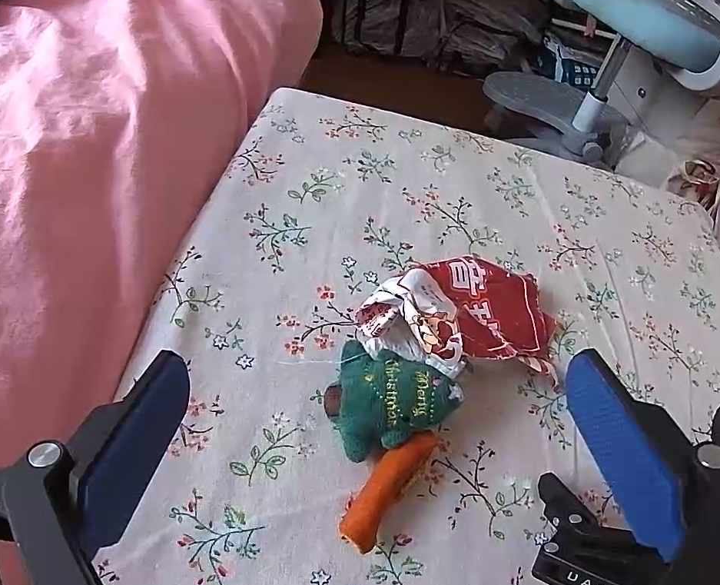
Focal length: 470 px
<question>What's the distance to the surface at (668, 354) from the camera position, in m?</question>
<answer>0.294 m.</answer>
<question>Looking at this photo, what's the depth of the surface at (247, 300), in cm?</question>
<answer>25.9 cm.</answer>
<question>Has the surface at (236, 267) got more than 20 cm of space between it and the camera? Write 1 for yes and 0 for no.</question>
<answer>1</answer>
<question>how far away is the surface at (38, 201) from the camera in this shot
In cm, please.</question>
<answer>21.0 cm.</answer>
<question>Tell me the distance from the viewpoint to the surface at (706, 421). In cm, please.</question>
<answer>26.3 cm.</answer>
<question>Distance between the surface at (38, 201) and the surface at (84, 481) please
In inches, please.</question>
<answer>8.3 in.</answer>
